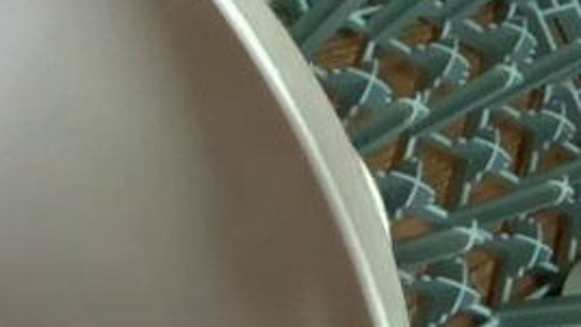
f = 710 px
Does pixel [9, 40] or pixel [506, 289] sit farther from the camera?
pixel [506, 289]

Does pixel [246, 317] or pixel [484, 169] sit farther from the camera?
pixel [484, 169]

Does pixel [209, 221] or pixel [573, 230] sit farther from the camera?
pixel [573, 230]

